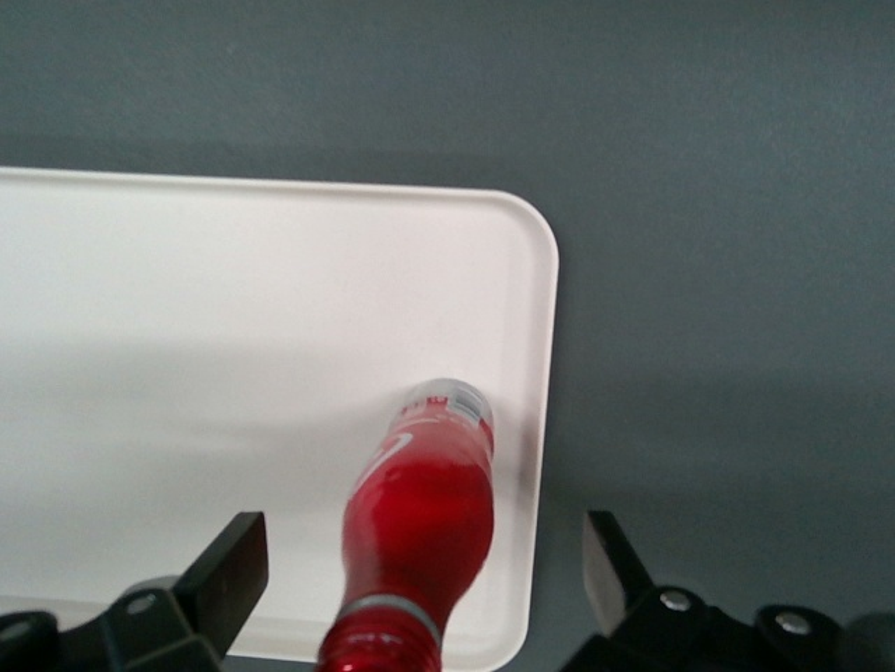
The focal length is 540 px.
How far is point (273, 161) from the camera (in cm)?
27.7
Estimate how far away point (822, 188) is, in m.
0.27
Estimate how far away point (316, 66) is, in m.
0.27
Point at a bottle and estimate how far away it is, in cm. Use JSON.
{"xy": [417, 524], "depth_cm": 15.4}
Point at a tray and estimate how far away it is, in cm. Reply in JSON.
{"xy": [216, 342], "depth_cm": 29.2}
